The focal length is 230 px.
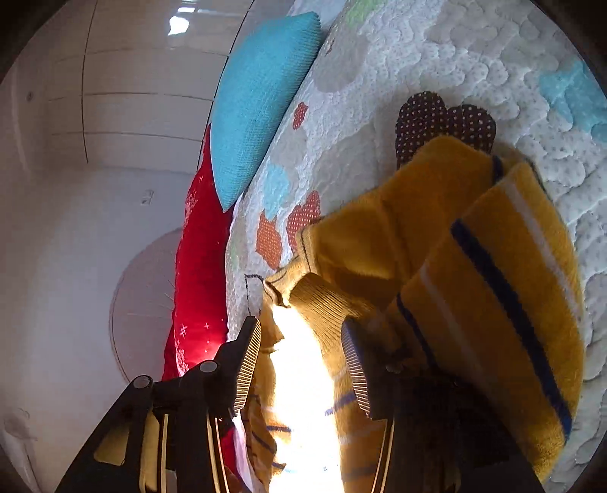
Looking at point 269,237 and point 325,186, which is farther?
point 269,237

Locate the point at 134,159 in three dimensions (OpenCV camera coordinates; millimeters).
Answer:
(-1669, -1025, 1749)

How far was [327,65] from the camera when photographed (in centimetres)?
20.9

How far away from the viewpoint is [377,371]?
2.84 inches

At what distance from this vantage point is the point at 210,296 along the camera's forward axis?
63.1cm

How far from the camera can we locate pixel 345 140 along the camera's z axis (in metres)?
0.191

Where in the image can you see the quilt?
[436,56]

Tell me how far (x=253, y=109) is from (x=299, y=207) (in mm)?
207

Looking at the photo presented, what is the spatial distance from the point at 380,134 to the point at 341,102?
74 millimetres

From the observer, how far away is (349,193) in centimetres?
18.4

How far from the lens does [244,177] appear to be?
1.455 ft

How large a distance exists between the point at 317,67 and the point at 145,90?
1962 millimetres

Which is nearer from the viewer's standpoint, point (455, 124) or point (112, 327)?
point (455, 124)

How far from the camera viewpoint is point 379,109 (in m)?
0.146

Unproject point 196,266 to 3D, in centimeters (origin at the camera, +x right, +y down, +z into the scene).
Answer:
(-31.0, 1.6, 65.3)

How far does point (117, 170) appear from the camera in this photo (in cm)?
172.0

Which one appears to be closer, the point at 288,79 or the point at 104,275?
the point at 288,79

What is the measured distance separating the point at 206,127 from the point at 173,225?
36.27 inches
